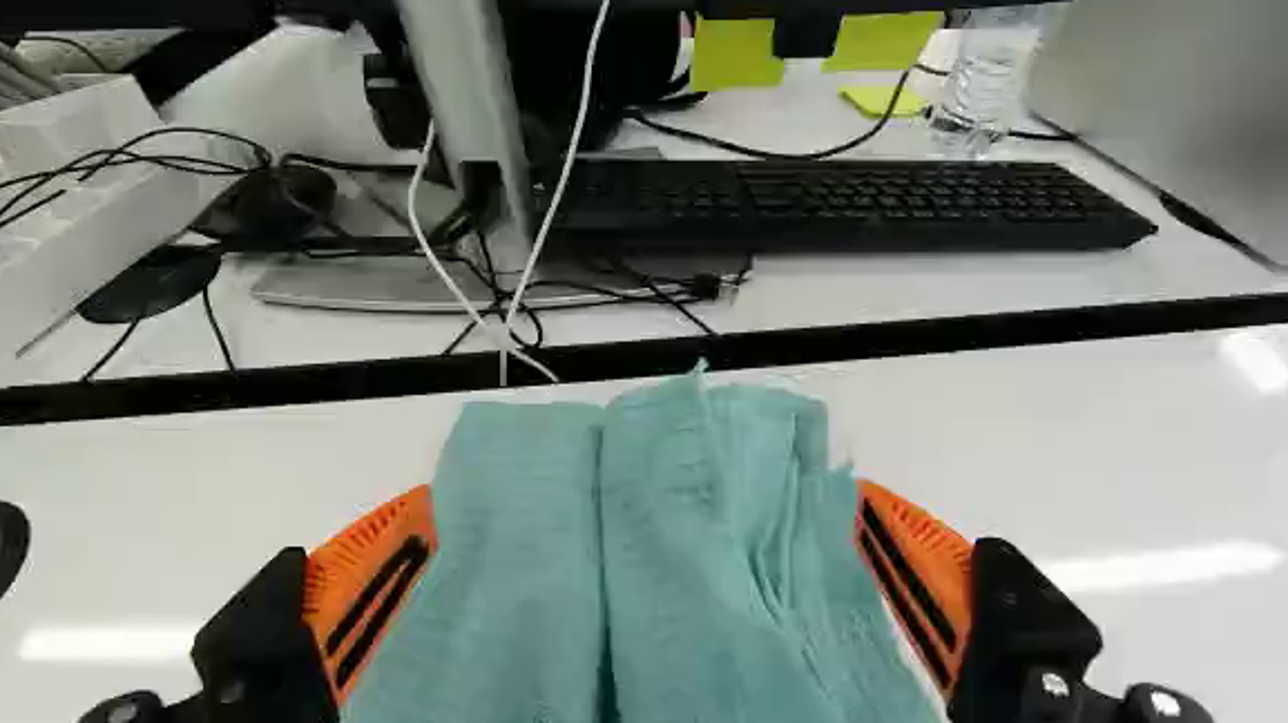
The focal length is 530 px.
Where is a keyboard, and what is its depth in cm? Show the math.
Position in the image: (626, 204)
Opposite edges: (561, 206), (1123, 206)
Apparent size = 1123 - 561 = 562 px
Actual size: about 41.3 cm
Depth = focal length * actual size / apparent size = 530 * 41.3 / 562 = 38.9 cm
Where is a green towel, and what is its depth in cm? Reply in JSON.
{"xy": [679, 710], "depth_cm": 17.4}
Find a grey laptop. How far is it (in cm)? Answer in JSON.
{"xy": [1190, 59], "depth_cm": 39.3}
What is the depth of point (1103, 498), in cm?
25.7
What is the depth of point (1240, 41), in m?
0.36
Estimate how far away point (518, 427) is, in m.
0.26
